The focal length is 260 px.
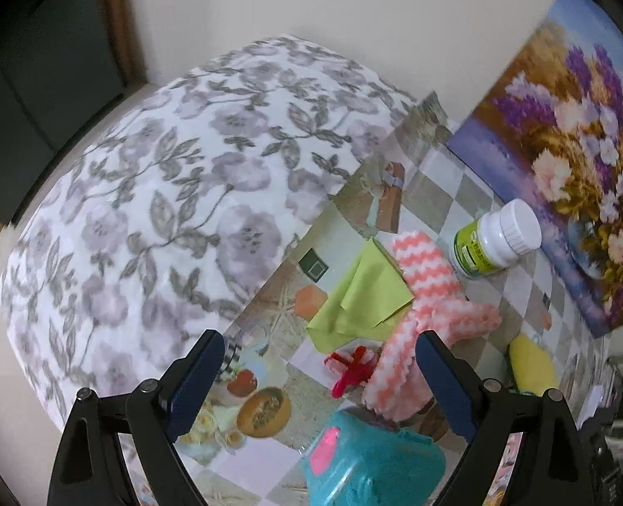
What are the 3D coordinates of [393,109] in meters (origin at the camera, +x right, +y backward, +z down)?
(0.120, -0.324, -0.216)

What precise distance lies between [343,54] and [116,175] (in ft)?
1.366

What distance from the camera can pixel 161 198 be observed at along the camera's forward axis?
0.224m

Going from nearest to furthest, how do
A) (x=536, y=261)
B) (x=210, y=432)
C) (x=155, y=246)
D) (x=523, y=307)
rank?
(x=210, y=432) < (x=155, y=246) < (x=523, y=307) < (x=536, y=261)

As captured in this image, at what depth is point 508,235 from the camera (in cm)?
17.3

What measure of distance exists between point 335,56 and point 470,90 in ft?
0.786

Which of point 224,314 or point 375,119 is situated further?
point 375,119

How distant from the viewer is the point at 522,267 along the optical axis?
0.909ft

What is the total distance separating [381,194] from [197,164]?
20.0 cm

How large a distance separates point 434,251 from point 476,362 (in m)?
0.141

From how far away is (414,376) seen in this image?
0.188 meters

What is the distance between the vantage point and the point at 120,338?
0.176 meters

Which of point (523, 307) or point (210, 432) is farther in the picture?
point (523, 307)

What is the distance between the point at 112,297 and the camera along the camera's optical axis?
18.6cm

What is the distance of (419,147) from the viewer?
29.9 cm

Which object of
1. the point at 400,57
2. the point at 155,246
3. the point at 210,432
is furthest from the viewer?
the point at 400,57

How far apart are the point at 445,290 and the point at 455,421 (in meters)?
0.171

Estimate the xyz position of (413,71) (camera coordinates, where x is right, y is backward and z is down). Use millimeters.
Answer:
(168, -325, -308)

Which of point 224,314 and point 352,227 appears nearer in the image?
point 224,314

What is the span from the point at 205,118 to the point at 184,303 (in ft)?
0.728

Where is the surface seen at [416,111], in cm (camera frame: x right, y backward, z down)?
(14.5, -29.6, -20.0)

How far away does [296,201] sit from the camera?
0.810ft

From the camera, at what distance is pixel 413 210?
0.268 meters
